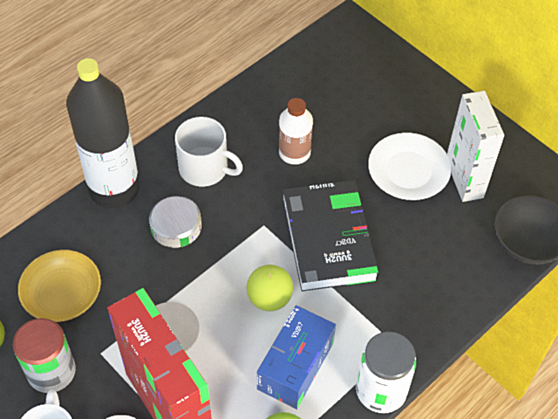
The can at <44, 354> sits 5 feet from the camera.
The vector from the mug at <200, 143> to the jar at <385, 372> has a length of 2 feet.
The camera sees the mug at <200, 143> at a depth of 6 feet.
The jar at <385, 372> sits 5 feet from the camera.
